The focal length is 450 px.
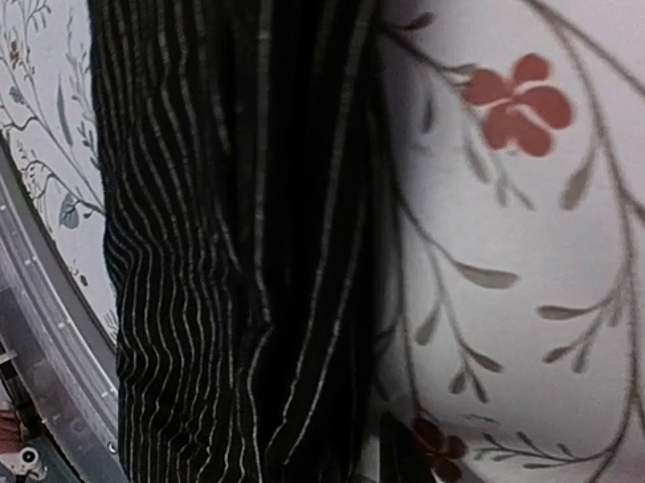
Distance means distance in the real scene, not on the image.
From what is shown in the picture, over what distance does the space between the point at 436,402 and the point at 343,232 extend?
0.132 ft

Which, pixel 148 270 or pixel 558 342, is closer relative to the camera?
pixel 558 342

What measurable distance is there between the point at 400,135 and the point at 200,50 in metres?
0.040

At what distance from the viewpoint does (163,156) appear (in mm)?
94

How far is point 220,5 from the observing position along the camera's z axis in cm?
6.9

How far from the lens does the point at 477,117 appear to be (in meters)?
0.062

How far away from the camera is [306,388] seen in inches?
3.52

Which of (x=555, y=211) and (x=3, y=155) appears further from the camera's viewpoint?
(x=3, y=155)

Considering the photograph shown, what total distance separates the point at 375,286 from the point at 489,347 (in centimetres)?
2.4

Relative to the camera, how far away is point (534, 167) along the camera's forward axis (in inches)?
2.32

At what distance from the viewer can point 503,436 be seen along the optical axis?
0.077m

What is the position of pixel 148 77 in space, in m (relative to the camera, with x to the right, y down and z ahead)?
(-0.038, -0.035, 0.089)

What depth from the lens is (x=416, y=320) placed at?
0.266 ft

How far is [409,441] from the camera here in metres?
0.083

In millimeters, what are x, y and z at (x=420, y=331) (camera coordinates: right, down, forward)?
(18, 17, 81)

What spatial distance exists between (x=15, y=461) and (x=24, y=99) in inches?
29.62

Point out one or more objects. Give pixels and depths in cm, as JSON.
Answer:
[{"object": "underwear", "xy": [232, 226], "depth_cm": 8.3}]

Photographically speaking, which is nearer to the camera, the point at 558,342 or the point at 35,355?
the point at 558,342
